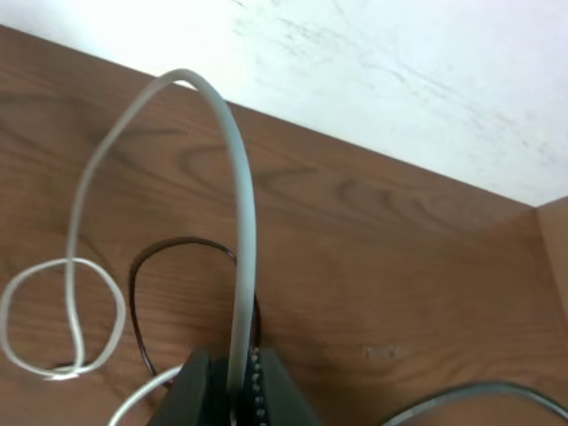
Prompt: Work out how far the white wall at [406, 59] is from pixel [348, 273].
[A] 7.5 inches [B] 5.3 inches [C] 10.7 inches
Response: [C] 10.7 inches

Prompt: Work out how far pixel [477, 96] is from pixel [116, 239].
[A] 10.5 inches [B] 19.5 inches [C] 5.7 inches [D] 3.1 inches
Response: [B] 19.5 inches

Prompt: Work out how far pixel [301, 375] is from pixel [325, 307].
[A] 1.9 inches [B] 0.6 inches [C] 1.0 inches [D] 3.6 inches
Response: [D] 3.6 inches

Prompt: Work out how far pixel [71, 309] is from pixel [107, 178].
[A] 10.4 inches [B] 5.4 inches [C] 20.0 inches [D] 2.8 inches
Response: [B] 5.4 inches

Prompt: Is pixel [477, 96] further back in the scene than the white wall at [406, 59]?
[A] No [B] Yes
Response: [B] Yes

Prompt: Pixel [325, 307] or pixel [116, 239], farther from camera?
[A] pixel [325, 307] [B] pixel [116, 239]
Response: [A] pixel [325, 307]

